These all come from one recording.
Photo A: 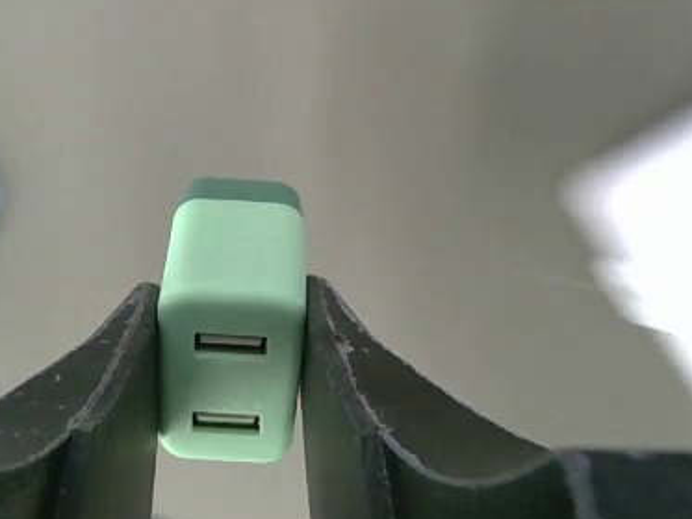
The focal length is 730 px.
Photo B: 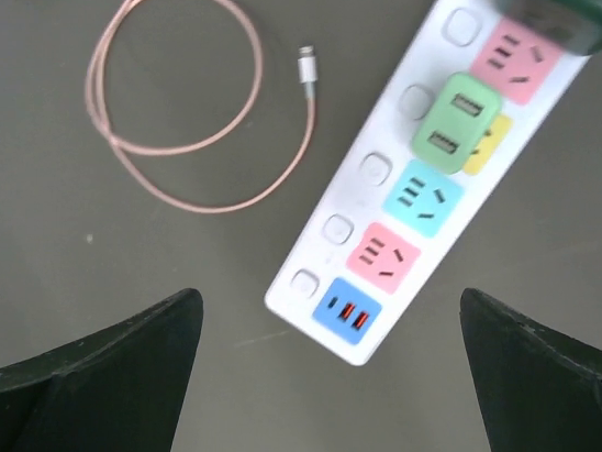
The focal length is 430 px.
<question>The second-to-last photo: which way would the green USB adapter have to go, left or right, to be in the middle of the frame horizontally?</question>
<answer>right</answer>
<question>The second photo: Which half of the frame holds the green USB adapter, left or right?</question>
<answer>right</answer>
